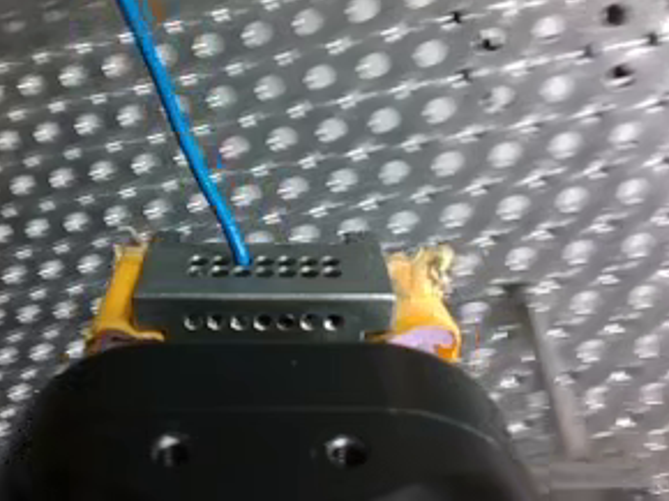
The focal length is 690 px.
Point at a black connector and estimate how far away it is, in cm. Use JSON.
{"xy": [264, 278], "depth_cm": 11.8}
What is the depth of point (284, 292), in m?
0.114
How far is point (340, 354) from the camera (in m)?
0.085
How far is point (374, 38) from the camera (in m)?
0.250
